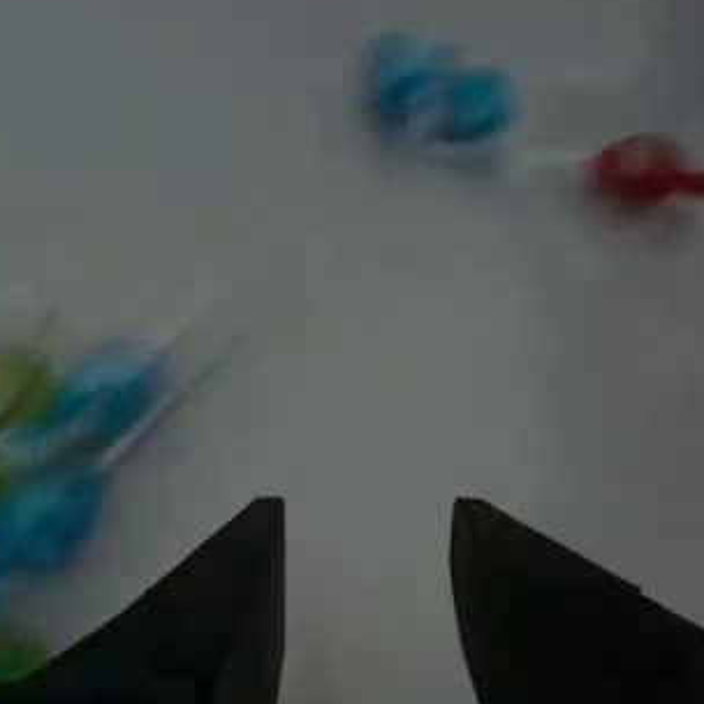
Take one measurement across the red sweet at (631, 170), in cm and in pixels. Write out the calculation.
Actual size ≈ 3.3 cm
Edge pixels: (589, 170), (700, 170)
Size in the image = 700 - 589 = 111 px
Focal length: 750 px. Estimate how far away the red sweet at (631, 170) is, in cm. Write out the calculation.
Distance from the camera = focal length * actual size / size in the image = 750 * 3.3 / 111 = 22.3 cm
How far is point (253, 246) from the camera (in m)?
0.21
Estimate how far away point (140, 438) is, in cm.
18.1
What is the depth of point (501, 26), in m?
0.26
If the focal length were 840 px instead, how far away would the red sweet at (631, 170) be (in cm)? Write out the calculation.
Distance from the camera = focal length * actual size / size in the image = 840 * 3.3 / 111 = 25.0 cm
